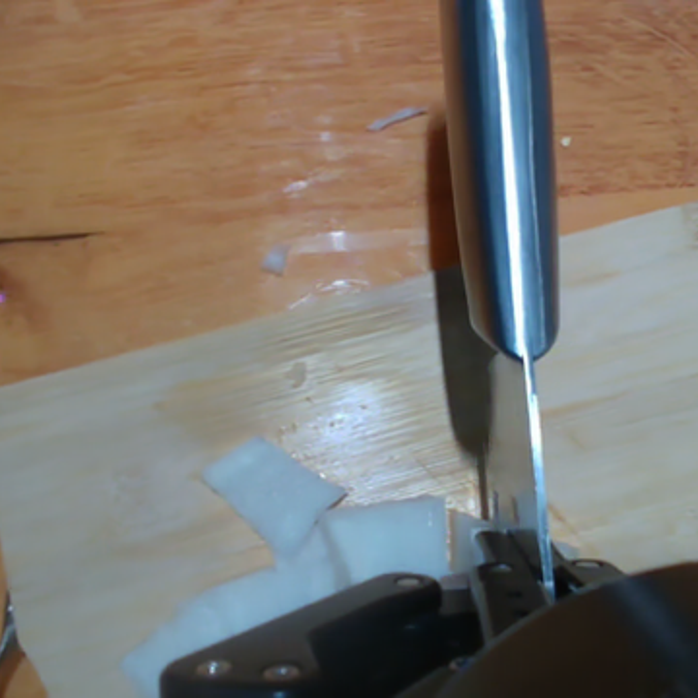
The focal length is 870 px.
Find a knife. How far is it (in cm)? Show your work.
Position in the image: (499, 113)
Endpoints: (468, 300), (557, 295)
Apparent span = √((557 - 468)² + (300 - 295)²) = 89 px
Real span ≈ 1.8 cm
Distance from the camera = focal length × real span / apparent span = 870 × 1.8 / 89 = 17.6 cm
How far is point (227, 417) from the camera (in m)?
0.28
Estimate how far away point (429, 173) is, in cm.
30.8
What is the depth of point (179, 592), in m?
0.27
